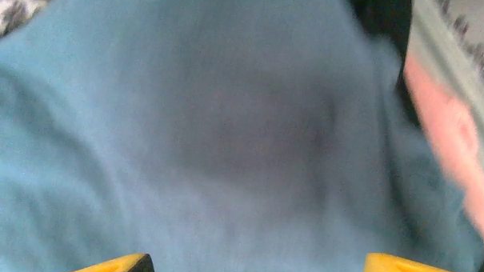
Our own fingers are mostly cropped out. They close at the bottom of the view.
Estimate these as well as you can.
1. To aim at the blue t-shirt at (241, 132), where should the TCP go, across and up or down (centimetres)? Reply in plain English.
Shift it 0.8 cm to the left and 1.2 cm up.
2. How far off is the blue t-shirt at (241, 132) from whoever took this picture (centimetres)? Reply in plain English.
That's 15.8 cm.
